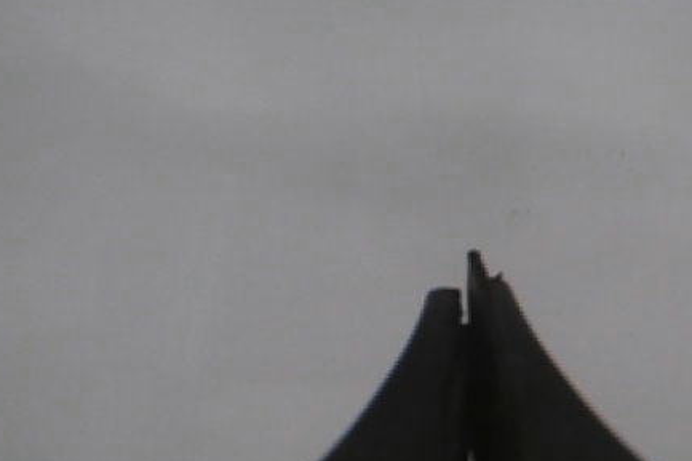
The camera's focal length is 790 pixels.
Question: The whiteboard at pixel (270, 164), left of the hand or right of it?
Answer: left

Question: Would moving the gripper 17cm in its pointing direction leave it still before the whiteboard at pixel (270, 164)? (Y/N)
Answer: Y

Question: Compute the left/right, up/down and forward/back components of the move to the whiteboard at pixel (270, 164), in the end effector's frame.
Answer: 9.1cm left, 7.0cm down, 23.5cm forward

